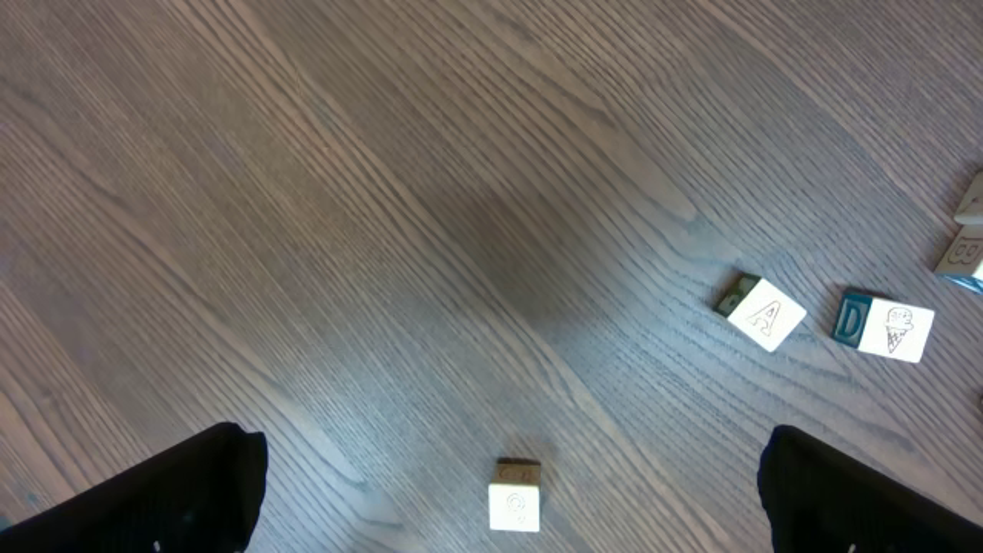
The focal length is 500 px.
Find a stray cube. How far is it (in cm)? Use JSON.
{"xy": [513, 489], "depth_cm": 30.1}
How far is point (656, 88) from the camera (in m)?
0.294
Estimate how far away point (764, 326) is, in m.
0.269
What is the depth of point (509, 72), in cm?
30.7
